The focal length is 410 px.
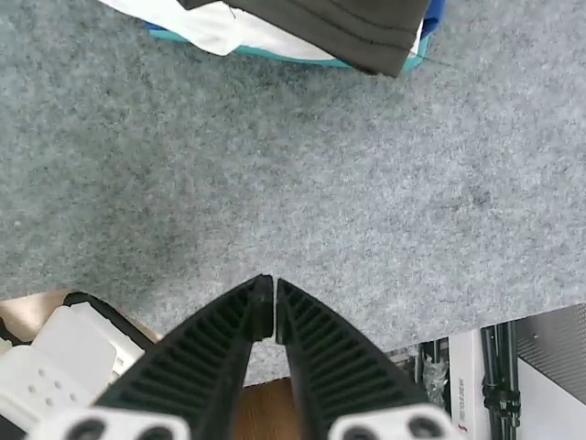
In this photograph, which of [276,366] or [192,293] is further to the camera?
[276,366]

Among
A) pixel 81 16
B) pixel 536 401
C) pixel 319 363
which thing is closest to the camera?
pixel 319 363

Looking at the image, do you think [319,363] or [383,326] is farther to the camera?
[383,326]

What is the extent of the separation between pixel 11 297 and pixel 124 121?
0.12 m

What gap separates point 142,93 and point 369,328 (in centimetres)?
21.0

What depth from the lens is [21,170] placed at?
0.22 meters

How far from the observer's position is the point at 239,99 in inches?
9.17

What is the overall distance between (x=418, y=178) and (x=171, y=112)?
15.8cm

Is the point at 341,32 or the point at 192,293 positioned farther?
the point at 192,293

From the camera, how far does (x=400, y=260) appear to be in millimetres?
285

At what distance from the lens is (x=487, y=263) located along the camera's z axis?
0.988 ft

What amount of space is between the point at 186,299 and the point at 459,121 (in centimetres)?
20.7

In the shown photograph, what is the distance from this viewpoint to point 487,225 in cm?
29.2

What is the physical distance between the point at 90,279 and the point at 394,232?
19.0 centimetres

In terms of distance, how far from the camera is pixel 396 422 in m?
0.07

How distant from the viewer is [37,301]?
0.24m

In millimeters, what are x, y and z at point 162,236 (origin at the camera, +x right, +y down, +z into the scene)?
(-83, 10, 244)

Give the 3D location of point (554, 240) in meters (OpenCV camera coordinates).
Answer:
(0.188, 0.015, 0.309)

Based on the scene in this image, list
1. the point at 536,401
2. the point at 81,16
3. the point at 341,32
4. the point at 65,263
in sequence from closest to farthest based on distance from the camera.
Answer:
the point at 341,32, the point at 81,16, the point at 65,263, the point at 536,401

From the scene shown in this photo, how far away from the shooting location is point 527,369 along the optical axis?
105.2 cm

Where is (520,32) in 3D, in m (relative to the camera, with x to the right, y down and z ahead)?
(0.136, -0.117, 0.259)

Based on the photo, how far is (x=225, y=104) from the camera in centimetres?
23.2
